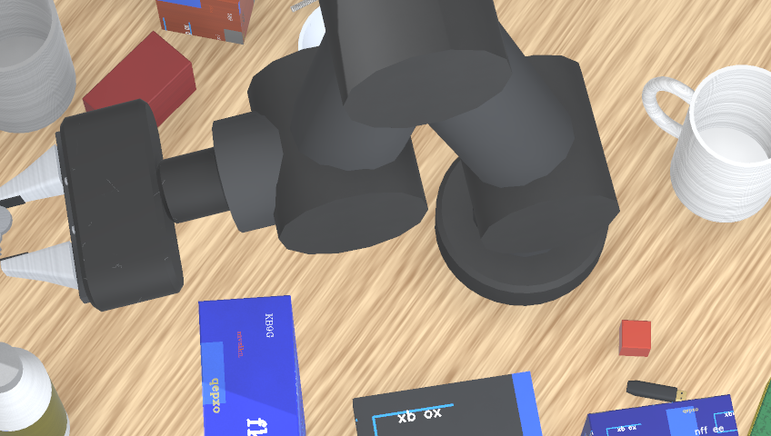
the plug @ (655, 391) range from camera: 1.5 m.
range delta the point at (160, 67) minus the point at (376, 104): 0.4 m.
the mug @ (727, 131) to the block @ (146, 79) dist: 0.4 m.
camera range to the block @ (146, 79): 1.5 m.
the point at (5, 24) z-depth: 1.6 m.
the point at (475, 184) → the plug @ (655, 391) length: 0.2 m.
